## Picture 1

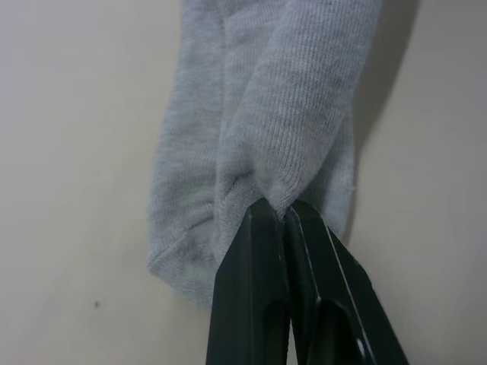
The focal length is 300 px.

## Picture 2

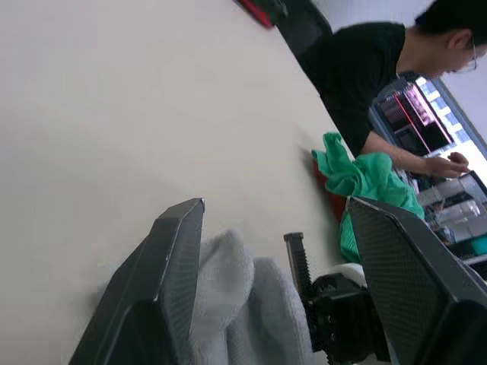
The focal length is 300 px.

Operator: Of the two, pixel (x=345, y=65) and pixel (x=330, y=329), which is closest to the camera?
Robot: pixel (x=330, y=329)
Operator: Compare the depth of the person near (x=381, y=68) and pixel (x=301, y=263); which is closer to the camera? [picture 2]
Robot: pixel (x=301, y=263)
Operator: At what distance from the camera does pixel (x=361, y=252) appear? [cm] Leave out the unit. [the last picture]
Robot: 9.8
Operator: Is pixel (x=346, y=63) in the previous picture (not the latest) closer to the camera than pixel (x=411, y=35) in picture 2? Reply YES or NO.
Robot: YES.
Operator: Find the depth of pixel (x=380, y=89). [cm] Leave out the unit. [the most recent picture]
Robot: 90.8
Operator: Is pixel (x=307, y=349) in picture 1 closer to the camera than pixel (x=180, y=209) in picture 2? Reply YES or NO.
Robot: YES.
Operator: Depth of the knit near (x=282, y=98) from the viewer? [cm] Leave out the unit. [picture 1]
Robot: 8.6
